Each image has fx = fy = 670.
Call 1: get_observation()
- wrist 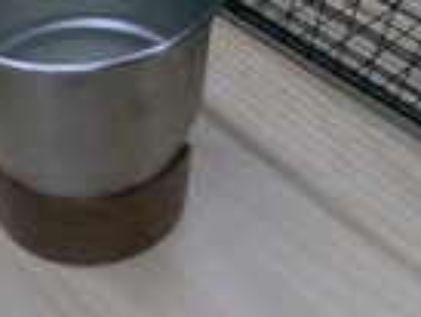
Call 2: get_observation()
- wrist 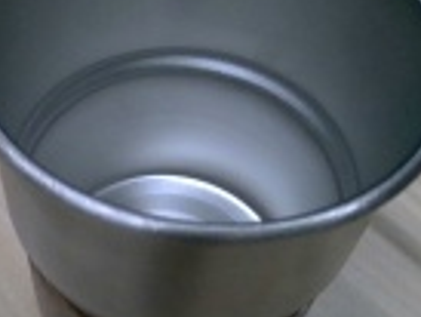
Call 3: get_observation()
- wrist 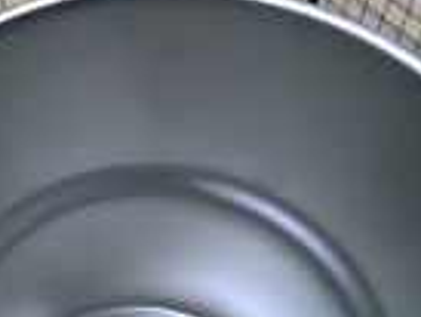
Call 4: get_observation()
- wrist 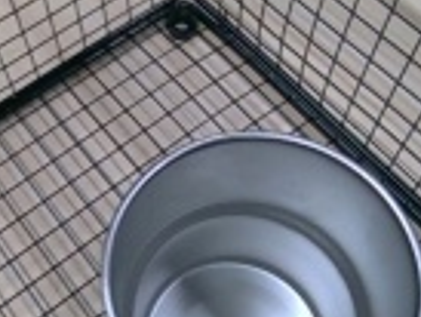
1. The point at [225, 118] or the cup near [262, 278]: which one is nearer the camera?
the cup near [262, 278]
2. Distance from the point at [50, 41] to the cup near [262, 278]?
0.147 metres
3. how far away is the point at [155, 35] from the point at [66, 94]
0.051 metres
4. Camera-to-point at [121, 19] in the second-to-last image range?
0.084 metres
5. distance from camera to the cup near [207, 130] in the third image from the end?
0.177 metres
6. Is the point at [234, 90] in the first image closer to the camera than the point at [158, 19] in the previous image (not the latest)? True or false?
false
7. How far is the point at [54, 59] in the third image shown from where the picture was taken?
0.084 metres
